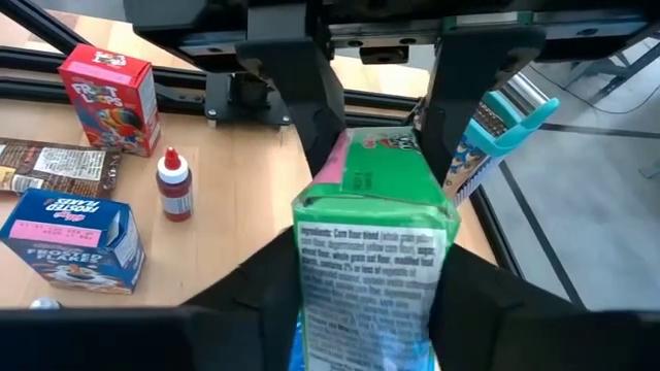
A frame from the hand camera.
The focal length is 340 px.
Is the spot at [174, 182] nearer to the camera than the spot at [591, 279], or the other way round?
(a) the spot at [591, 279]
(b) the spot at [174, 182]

b

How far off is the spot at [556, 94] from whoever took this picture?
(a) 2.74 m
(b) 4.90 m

a

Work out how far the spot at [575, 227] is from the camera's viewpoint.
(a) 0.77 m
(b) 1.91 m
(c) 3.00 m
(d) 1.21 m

b

